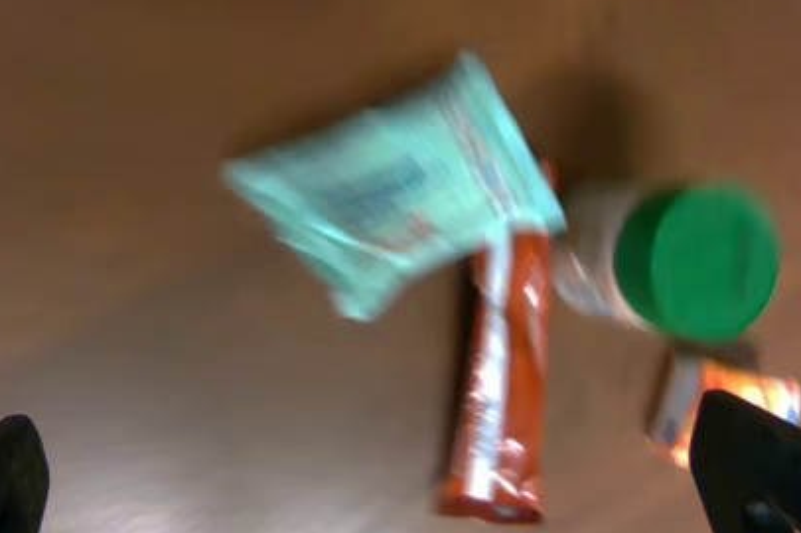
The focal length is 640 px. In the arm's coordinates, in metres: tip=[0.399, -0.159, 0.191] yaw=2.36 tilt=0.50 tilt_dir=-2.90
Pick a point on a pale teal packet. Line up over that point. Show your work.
Pale teal packet: at (387, 196)
Where the gripper would land: (231, 300)
Error right in the image ≈ 0.065 m
Error up in the image ≈ 0.048 m
Image right, in the arm's axes = (cos(yaw), sin(yaw)) = (cos(2.36), sin(2.36)) = (-0.710, 0.704)
Image up, in the arm's axes = (-sin(yaw), cos(yaw)) = (-0.704, -0.710)
Move = error right * image right + error up * image up = 0.065 * (-0.710, 0.704) + 0.048 * (-0.704, -0.710) = (-0.080, 0.012) m
Goal = tip + move = (0.399, -0.159) + (-0.080, 0.012) = (0.319, -0.147) m
Length of the move = sqrt((-0.080)^2 + 0.012^2) = 0.081 m
Lined up before moving (within 0.02 m)? 0.081 >= 0.02, so no
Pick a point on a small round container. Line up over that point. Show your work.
Small round container: at (667, 251)
Where the gripper would land: (231, 300)
Error right in the image ≈ 0.164 m
Error up in the image ≈ 0.025 m
Image right, in the arm's axes = (cos(yaw), sin(yaw)) = (cos(2.36), sin(2.36)) = (-0.710, 0.704)
Image up, in the arm's axes = (-sin(yaw), cos(yaw)) = (-0.704, -0.710)
Move = error right * image right + error up * image up = 0.164 * (-0.710, 0.704) + 0.025 * (-0.704, -0.710) = (-0.134, 0.098) m
Goal = tip + move = (0.399, -0.159) + (-0.134, 0.098) = (0.265, -0.061) m
Length of the move = sqrt((-0.134)^2 + 0.098^2) = 0.166 m
Lined up before moving (within 0.02 m)? 0.166 >= 0.02, so no
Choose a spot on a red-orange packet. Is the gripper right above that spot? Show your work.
Red-orange packet: at (492, 484)
Where the gripper would land: (231, 300)
Error right in the image ≈ 0.121 m
Error up in the image ≈ -0.089 m
Image right, in the arm's axes = (cos(yaw), sin(yaw)) = (cos(2.36), sin(2.36)) = (-0.710, 0.704)
Image up, in the arm's axes = (-sin(yaw), cos(yaw)) = (-0.704, -0.710)
Move = error right * image right + error up * image up = 0.121 * (-0.710, 0.704) + (-0.089) * (-0.704, -0.710) = (-0.023, 0.148) m
Goal = tip + move = (0.399, -0.159) + (-0.023, 0.148) = (0.376, -0.011) m
Length of the move = sqrt((-0.023)^2 + 0.148^2) = 0.150 m
Lined up (within 0.02 m)? 0.150 >= 0.02, so no
